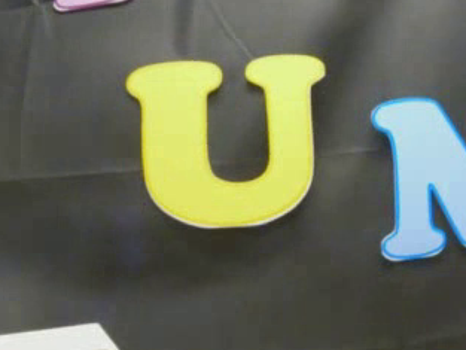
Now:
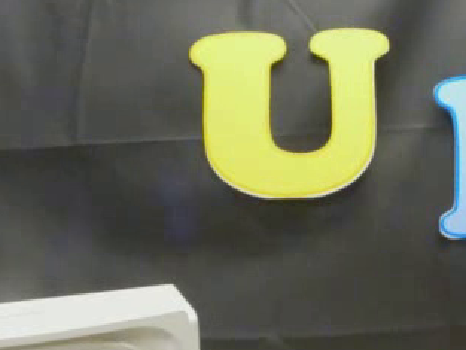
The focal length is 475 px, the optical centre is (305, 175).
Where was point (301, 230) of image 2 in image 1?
[243, 257]
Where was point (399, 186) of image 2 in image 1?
[340, 211]
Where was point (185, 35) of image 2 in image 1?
[123, 64]
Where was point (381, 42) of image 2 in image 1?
[317, 67]
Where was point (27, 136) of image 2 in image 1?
out of view
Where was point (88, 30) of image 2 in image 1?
[28, 62]
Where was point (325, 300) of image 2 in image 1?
[270, 325]
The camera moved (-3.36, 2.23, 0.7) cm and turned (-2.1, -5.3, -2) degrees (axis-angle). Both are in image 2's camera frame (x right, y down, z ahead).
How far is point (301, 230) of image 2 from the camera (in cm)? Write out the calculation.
In image 1: (243, 257)
Lens distortion: too large to triangulate
Estimated depth: about 85.4 cm
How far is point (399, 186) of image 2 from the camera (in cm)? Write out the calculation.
In image 1: (340, 211)
Lens distortion: too large to triangulate
Estimated depth: about 85.1 cm
